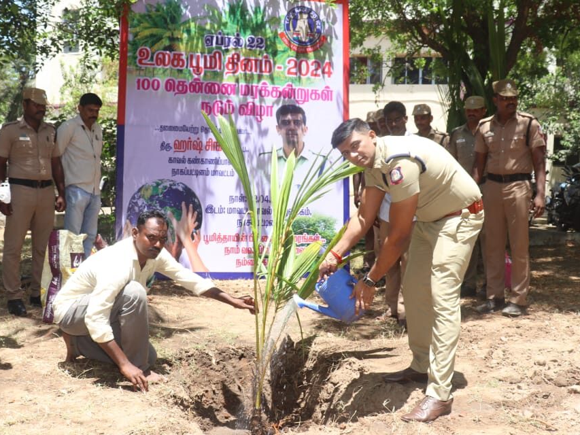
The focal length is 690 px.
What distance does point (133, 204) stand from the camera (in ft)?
22.4

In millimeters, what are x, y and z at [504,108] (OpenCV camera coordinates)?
(1765, -899, 5655)

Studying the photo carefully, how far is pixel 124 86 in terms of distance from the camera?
22.1ft

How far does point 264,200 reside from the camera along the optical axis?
281 inches

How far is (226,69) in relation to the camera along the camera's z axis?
22.9 ft

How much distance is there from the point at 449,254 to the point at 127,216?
3937 mm

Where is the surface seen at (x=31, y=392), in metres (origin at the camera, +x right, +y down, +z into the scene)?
(-1.46, 0.99, 3.93)

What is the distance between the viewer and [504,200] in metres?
5.69

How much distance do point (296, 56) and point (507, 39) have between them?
255 inches

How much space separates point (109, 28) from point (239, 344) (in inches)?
207

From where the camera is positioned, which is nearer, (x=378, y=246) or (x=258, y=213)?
(x=378, y=246)

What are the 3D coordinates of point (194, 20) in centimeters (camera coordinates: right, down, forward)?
(-94, -195, 686)

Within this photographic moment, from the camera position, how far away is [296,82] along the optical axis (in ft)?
23.2

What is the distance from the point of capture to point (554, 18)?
8.11 metres

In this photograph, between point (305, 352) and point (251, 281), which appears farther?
point (251, 281)

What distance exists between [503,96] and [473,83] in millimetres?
1808

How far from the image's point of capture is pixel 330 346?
5.05 metres

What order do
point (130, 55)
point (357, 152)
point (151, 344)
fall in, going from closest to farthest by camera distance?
point (357, 152) < point (151, 344) < point (130, 55)

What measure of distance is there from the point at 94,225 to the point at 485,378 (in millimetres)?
3636

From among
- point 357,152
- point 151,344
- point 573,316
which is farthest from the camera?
point 573,316

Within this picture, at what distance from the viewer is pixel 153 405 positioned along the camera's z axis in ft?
12.6

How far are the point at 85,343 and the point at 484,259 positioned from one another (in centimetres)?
347
